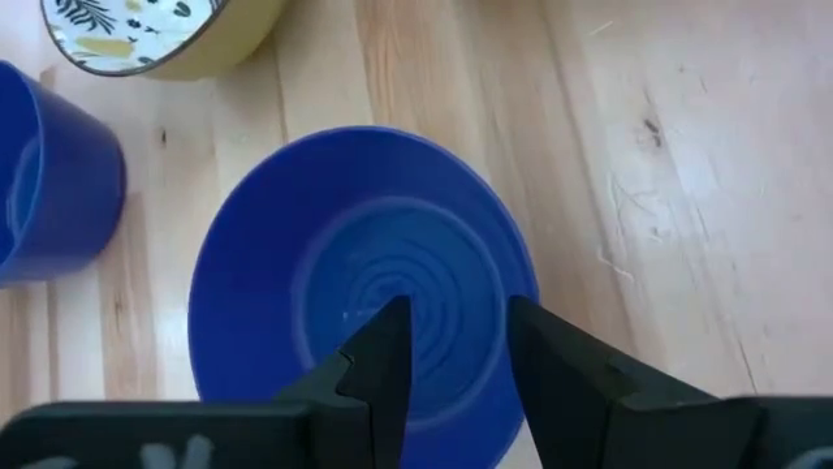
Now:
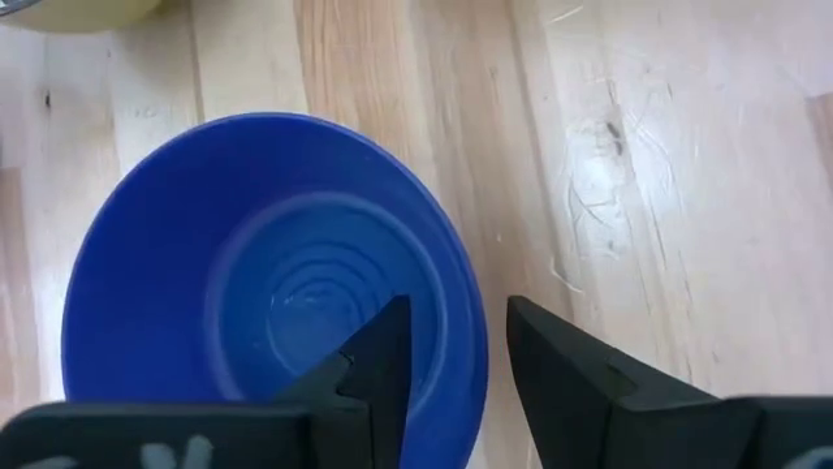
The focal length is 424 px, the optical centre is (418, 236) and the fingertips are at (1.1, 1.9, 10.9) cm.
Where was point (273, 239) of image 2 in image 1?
[349, 238]
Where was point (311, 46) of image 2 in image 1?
[376, 75]
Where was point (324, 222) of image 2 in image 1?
[393, 223]
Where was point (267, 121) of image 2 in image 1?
[347, 134]
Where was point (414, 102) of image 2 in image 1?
[467, 115]
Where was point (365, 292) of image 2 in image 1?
[429, 282]
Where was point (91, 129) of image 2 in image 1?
[197, 158]
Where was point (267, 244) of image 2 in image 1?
[344, 243]
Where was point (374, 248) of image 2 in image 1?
[437, 241]
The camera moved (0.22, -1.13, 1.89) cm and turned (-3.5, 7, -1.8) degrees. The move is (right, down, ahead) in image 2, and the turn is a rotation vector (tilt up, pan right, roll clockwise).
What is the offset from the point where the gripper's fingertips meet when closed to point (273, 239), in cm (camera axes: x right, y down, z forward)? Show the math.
Same point in image 1: (349, 238)
Lens distortion: small
Without the rotation = (349, 238) rotated by (3.5, -7, 1.8) degrees = (295, 209)
Parallax in y = 209 - 239 = -30 px
Pixels from centre = 209 - 236 = -27 px
Depth = (focal length * move down - pixels from centre * move ahead) / parallax = (424 * (-1.13) - (-27) * 1.89) / (-30) = (-479.12 - (-51.03)) / (-30) = -428.09 / (-30) = 14.3 cm
Right of the camera = (x - centre x) * depth / focal length = (273 - 418) * 14.3 / 424 = -4.9 cm
Down from the camera = (y - centre y) * depth / focal length = (239 - 236) * 14.3 / 424 = 0.1 cm
From the fingertips = (right, down, depth) - fingertips = (-4.9, 0.1, 14.3) - (1.1, 1.9, 10.9) = (-6.0, -1.8, 3.4) cm
Is that point where the fingertips would close? no
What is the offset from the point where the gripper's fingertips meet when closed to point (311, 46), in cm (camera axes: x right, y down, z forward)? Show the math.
Same point in image 1: (376, 75)
Lens distortion: small
Without the rotation = (376, 75) rotated by (3.5, -7, 1.8) degrees = (327, 39)
Parallax in x = 327 - 311 = 16 px
Pixels from centre = 327 - 418 = -91 px
Depth = (focal length * move right - pixels from centre * move ahead) / parallax = (424 * 0.22 - (-91) * 1.89) / 16 = (93.28 - (-171.99)) / 16 = 265.27 / 16 = 16.6 cm
Right of the camera = (x - centre x) * depth / focal length = (311 - 418) * 16.6 / 424 = -4.2 cm
Down from the camera = (y - centre y) * depth / focal length = (46 - 236) * 16.6 / 424 = -7.4 cm
From the fingertips = (right, down, depth) - fingertips = (-4.2, -7.4, 16.6) - (1.1, 1.9, 10.9) = (-5.3, -9.3, 5.7) cm
Is that point where the fingertips would close? no
